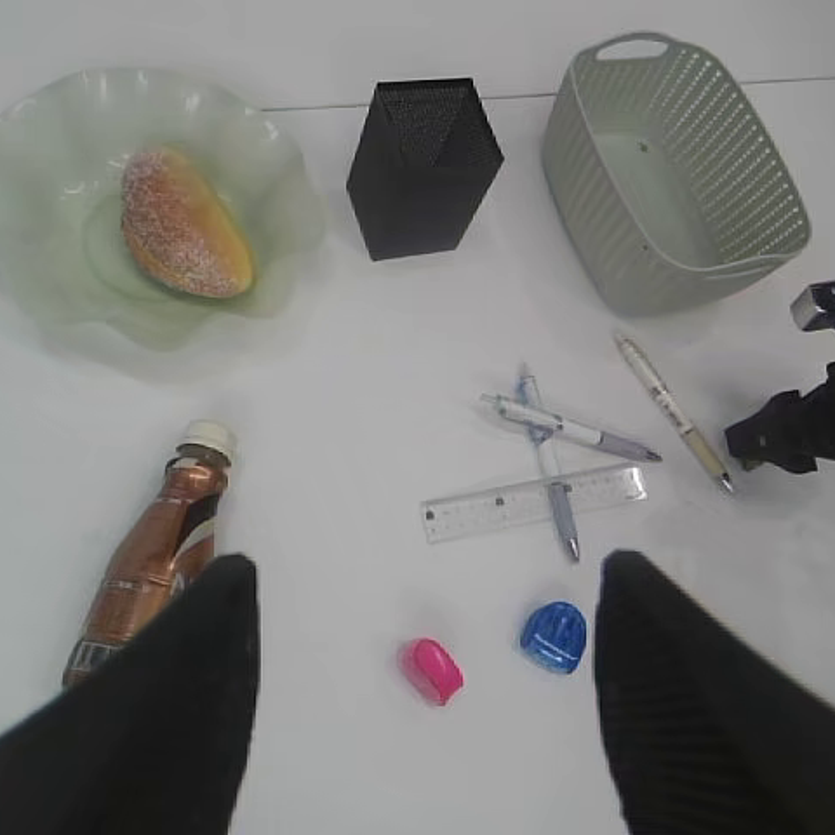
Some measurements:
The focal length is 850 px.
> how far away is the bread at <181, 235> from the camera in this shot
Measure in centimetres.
~54.0 cm
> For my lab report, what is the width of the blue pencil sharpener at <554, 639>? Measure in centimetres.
~3.9 cm
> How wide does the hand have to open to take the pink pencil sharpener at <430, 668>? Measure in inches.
~1.5 in
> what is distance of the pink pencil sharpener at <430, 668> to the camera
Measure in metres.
~0.496 m
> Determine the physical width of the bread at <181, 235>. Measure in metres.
~0.066 m
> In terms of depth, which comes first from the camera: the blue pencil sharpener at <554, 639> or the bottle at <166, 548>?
the bottle
